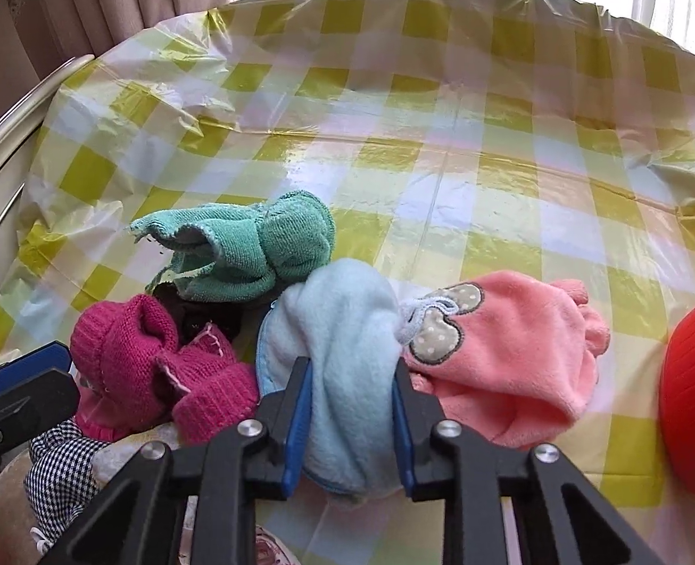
Query: Which is farther out, point [163, 159] or point [428, 385]?
Result: point [163, 159]
Query: For this image, determine the depth of point [408, 461]. Give it in centimetres. Digits only.
Result: 7.2
Query: What depth does the camera see point [410, 70] at in centimetres? Digits only.
Result: 33.2
Query: Which has more distance from the camera: point [459, 393] or point [387, 124]?
Result: point [387, 124]
Query: So how far away from us is point [559, 193] in this picture in centimetres? Digits only.
Result: 23.4
Query: Based on this photo, what's the distance between point [559, 193] and point [459, 393] in centimetres? Digits only.
Result: 21.2
Query: I want to know how far point [410, 70] is from point [387, 124]. Give it in centimetres. Digits only.
Result: 9.6
